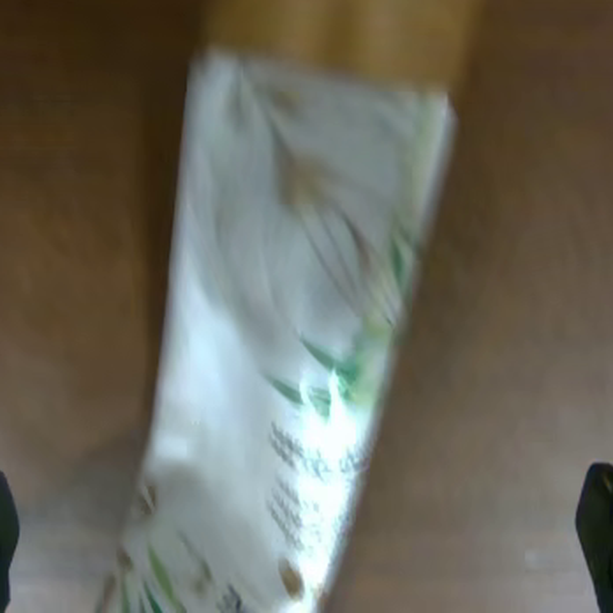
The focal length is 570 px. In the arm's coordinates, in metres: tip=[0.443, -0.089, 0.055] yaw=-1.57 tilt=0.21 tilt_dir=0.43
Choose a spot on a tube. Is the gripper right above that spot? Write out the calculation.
Tube: at (317, 134)
Where the gripper would land: (302, 454)
Error right in the picture: about 0.002 m
Error up in the picture: about 0.058 m
Picture right, in the arm's axes = (cos(yaw), sin(yaw)) = (cos(-1.57), sin(-1.57)) = (0.001, -1.000)
Picture up, in the arm's axes = (-sin(yaw), cos(yaw)) = (1.000, 0.001)
Move = error right * picture right + error up * picture up = 0.002 * (0.001, -1.000) + 0.058 * (1.000, 0.001) = (0.058, -0.002) m
Target = tip + move = (0.443, -0.089) + (0.058, -0.002) = (0.501, -0.091) m
Distance to move = sqrt(0.058^2 + (-0.002)^2) = 0.058 m
Lined up (within 0.02 m)? 0.058 >= 0.02, so no
